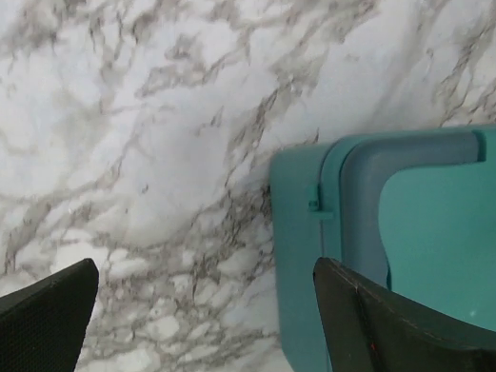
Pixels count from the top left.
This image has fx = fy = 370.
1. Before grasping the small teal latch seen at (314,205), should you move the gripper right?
Yes.
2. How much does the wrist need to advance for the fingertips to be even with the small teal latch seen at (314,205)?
The along-axis distance from the fingertips to the small teal latch seen at (314,205) works out to 7.3 centimetres.
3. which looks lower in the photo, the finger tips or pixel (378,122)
In the photo, the finger tips appear lower than pixel (378,122).
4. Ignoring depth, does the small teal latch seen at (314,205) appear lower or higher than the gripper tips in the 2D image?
In the 2D image, the small teal latch seen at (314,205) appears higher than the gripper tips.
